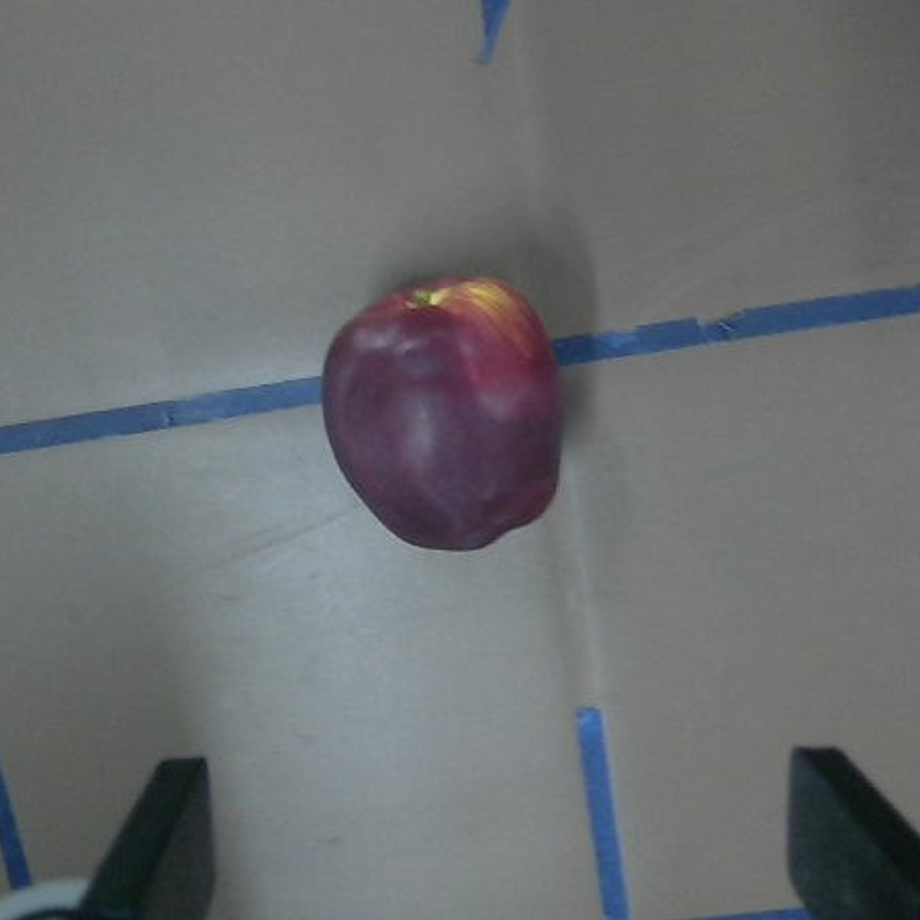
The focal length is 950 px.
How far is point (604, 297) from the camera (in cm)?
33.0
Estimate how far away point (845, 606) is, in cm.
35.0
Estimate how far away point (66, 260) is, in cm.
33.5
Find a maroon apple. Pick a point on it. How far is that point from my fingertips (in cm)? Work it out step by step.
Where the fingertips would meet: at (493, 773), depth ≈ 16.0 cm
Maroon apple: at (444, 409), depth ≈ 27.5 cm
Forward = object depth - fingertip depth = 27.5 - 16.0 = 11.5 cm
Right of the fingertips ≈ -0.6 cm
Down from the fingertips ≈ -6.4 cm
Straight-line distance = √(forward² + right² + down²) = √(11.5² + (-0.6)² + (-6.4)²) = 13.2 cm
